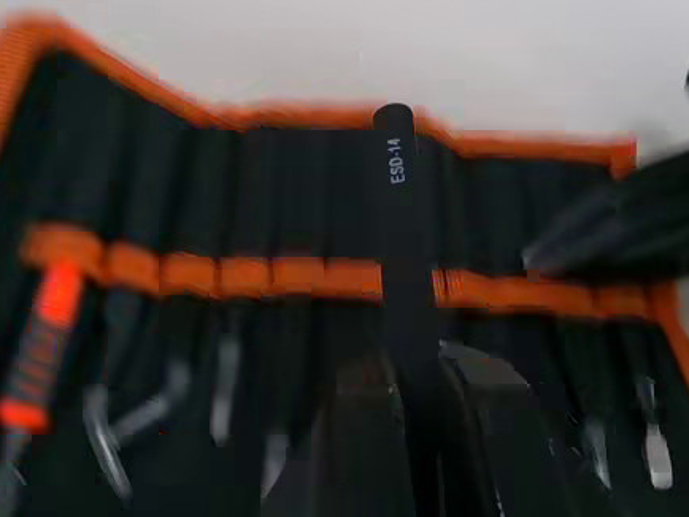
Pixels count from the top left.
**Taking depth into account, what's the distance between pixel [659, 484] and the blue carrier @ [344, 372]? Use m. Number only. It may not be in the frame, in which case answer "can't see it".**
can't see it

**From this vantage point, how far off is the tweezer? Use m. Number only. It may not be in the frame, in which case answer "can't see it".**
0.107

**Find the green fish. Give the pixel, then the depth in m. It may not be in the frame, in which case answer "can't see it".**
can't see it

